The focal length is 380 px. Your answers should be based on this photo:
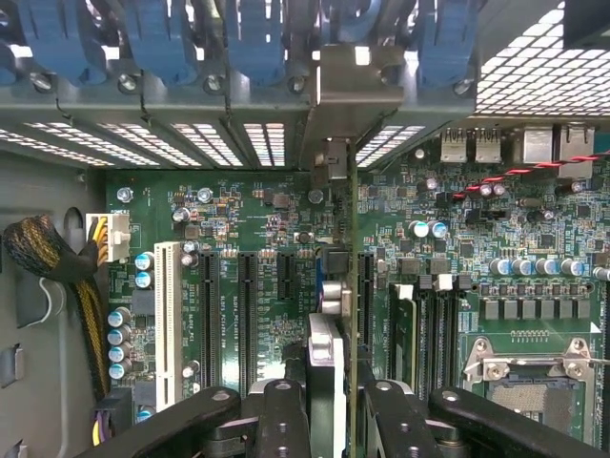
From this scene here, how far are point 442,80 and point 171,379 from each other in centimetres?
18.0

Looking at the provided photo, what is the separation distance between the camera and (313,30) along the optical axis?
0.087 meters

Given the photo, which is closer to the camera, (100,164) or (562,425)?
(100,164)

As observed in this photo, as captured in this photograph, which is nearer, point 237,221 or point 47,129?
point 47,129

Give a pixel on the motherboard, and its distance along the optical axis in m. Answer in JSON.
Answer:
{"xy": [257, 218], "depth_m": 0.200}

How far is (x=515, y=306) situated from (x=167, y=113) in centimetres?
19.6

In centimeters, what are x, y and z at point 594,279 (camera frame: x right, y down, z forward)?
(16.4, 2.6, 20.9)

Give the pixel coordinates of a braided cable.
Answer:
(48, 252)

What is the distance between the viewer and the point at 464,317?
0.679 feet

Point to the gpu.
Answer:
(335, 304)

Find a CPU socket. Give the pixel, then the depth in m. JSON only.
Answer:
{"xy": [535, 373], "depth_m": 0.208}

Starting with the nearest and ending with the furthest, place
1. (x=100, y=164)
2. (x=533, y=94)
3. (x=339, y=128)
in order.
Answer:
(x=339, y=128)
(x=533, y=94)
(x=100, y=164)

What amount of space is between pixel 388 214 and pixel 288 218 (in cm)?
5.4

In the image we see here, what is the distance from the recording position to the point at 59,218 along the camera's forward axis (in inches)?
6.64

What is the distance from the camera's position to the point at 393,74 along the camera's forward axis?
91mm

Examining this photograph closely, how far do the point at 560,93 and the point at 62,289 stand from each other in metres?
0.216

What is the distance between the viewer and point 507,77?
12.5cm

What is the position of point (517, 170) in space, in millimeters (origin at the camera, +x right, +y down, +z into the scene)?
(97, -29, 170)

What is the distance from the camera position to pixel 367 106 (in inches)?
3.69

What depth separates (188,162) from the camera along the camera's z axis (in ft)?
0.576

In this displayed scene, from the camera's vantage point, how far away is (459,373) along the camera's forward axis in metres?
0.207
